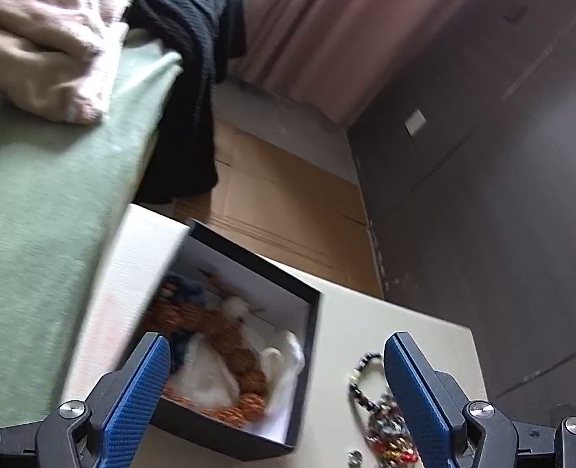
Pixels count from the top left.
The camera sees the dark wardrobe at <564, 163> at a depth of 672 mm.
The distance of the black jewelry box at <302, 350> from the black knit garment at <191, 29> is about 536 mm.
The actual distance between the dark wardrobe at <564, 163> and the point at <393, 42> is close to 940 mm.
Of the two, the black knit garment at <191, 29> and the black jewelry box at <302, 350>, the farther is the black knit garment.
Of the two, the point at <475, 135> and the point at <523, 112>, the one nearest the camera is the point at <523, 112>.
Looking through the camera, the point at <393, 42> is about 1327 mm away.
